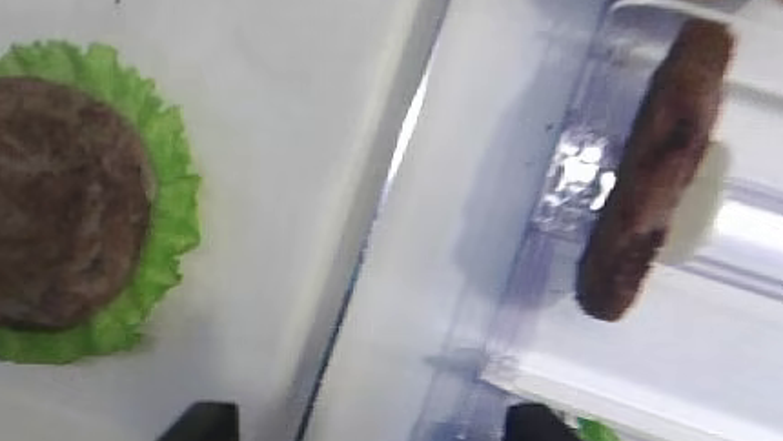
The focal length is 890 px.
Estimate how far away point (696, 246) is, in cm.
27.1
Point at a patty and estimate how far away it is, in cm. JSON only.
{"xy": [22, 183], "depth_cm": 30.9}
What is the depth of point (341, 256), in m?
0.33
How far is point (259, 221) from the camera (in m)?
0.34
